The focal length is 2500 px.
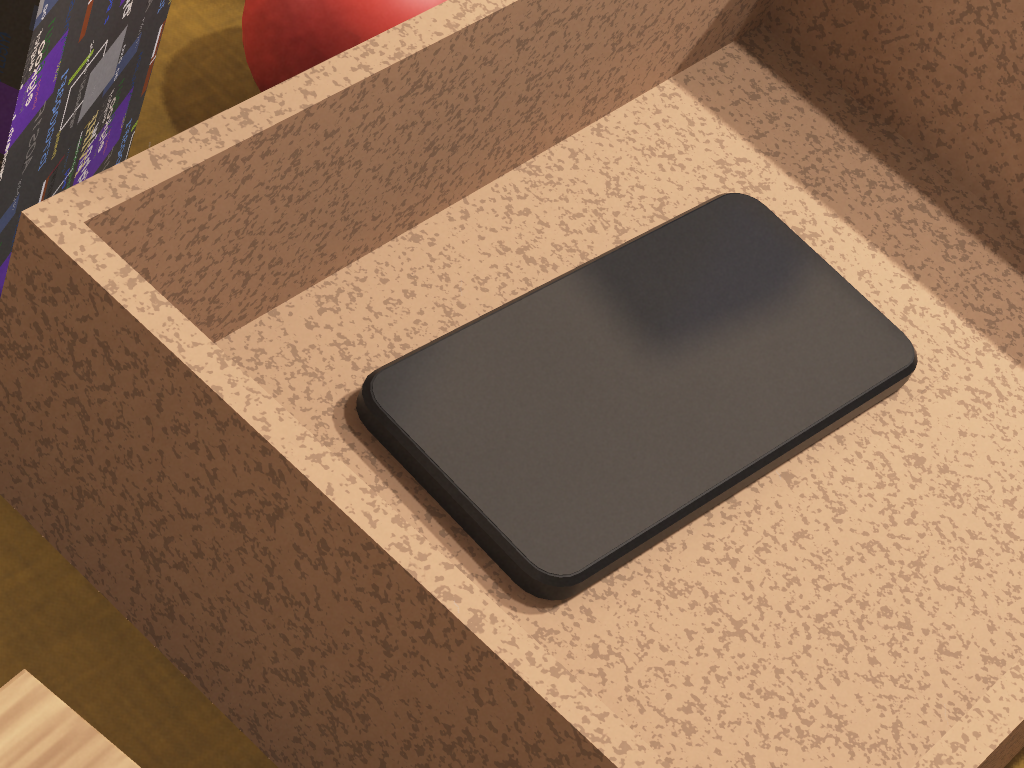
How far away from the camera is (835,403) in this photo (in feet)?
1.999

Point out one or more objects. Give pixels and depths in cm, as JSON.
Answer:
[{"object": "phone", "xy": [634, 391], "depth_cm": 59.0}]

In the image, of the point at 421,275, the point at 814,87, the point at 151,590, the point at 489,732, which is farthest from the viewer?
the point at 814,87

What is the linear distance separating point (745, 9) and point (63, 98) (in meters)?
0.251

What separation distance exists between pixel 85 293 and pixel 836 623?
19.7cm

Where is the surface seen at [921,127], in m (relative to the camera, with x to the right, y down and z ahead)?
(0.114, -0.072, 0.698)

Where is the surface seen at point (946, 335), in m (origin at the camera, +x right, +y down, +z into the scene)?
(0.114, -0.013, 0.652)

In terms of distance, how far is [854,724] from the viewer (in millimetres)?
554

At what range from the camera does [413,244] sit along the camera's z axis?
0.612 meters

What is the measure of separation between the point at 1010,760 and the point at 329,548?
188 mm

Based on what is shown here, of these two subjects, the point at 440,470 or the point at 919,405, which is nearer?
the point at 440,470

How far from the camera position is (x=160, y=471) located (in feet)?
1.591

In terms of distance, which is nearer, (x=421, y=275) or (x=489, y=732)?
(x=489, y=732)

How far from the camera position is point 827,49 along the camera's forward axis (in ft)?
2.319

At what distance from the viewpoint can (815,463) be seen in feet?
1.986

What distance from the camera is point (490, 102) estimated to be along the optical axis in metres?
0.599

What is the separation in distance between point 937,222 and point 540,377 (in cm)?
15.4

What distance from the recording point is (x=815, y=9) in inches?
27.70
